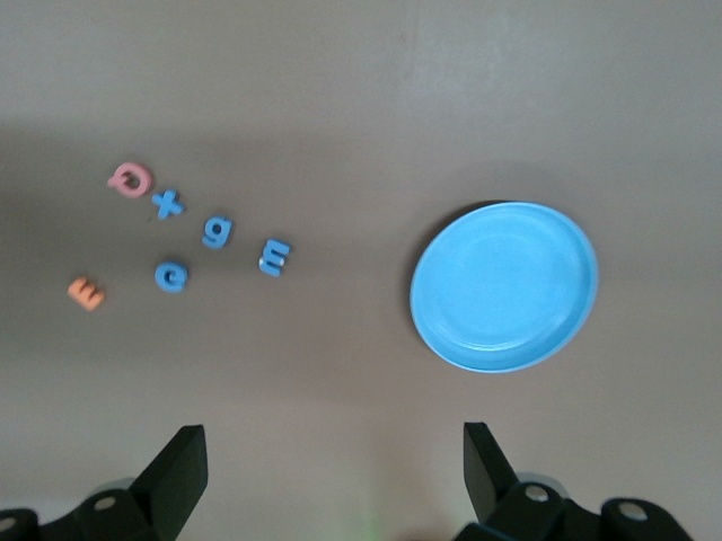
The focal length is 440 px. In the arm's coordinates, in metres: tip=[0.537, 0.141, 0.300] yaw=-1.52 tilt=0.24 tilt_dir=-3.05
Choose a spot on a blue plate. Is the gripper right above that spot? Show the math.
Blue plate: pixel (501, 289)
Spot straight below the gripper: (346, 226)
Offset right in the image ≈ 0.169 m
Offset up in the image ≈ -0.073 m
Image right, in the arm's axes = (cos(yaw), sin(yaw)) = (cos(-1.52), sin(-1.52)) = (0.051, -0.999)
Image up, in the arm's axes = (-sin(yaw), cos(yaw)) = (0.999, 0.051)
Move = offset right * image right + offset up * image up = 0.169 * (0.051, -0.999) + (-0.073) * (0.999, 0.051) = (-0.064, -0.173) m
Target = tip + move = (0.537, 0.141) + (-0.064, -0.173) = (0.473, -0.032) m
Distance to move = sqrt((-0.064)^2 + (-0.173)^2) = 0.184 m
Lined up (within 0.02 m)? 0.184 >= 0.02, so no
